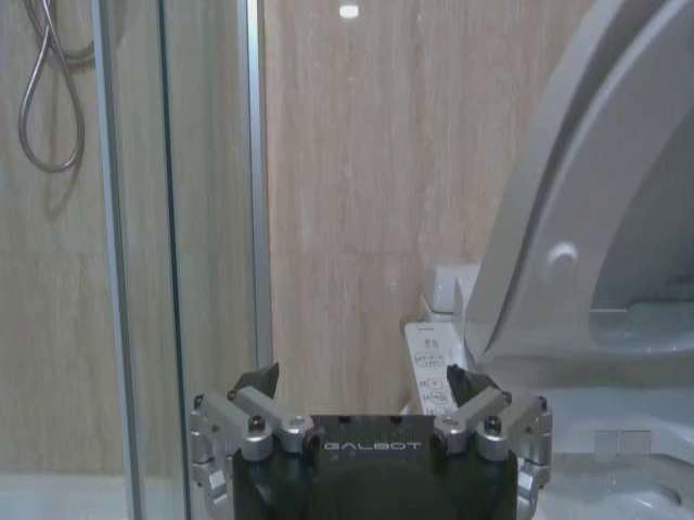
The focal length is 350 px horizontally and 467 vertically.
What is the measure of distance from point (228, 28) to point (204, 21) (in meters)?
0.118

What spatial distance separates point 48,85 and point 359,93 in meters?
0.748

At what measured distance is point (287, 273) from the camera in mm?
853

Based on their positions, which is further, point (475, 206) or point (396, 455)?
point (475, 206)

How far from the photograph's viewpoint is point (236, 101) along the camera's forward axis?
78.9 centimetres

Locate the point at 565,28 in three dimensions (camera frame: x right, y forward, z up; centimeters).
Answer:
(50.5, 82.2, 41.7)

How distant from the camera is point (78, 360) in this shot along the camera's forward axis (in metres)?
0.884

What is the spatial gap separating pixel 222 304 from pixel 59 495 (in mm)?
565

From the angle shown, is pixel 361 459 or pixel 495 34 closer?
pixel 361 459

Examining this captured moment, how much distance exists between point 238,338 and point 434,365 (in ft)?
1.793

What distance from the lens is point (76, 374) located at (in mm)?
884

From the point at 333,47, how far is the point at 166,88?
1.577ft

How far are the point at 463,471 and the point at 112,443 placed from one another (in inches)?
41.41

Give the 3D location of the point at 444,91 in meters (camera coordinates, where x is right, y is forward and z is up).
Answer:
(0.222, 0.835, 0.309)

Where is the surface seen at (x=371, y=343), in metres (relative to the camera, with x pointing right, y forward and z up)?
(0.051, 0.874, -0.147)

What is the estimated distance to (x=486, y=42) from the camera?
827 mm

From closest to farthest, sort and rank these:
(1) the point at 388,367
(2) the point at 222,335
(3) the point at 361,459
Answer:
(3) the point at 361,459, (2) the point at 222,335, (1) the point at 388,367

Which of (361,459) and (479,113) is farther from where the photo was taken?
(479,113)

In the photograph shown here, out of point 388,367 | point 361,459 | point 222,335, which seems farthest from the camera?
point 388,367

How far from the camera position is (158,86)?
17.52 inches

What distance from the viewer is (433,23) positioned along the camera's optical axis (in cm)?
82.6

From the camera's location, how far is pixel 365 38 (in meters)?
0.831

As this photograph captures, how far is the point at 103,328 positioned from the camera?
2.901ft
